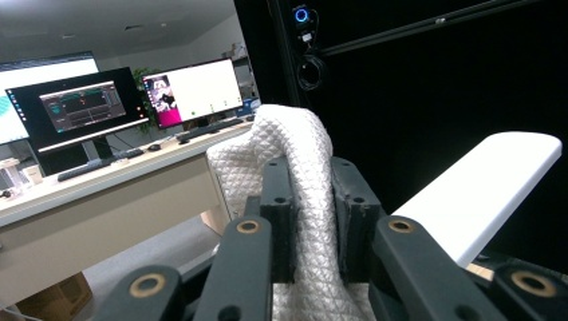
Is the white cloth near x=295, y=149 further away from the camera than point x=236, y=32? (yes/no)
No.
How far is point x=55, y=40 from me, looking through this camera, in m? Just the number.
4.82
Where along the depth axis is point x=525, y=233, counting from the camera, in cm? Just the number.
103
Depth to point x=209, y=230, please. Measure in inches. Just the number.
87
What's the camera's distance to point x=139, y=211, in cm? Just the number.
155
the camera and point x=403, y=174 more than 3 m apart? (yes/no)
No.
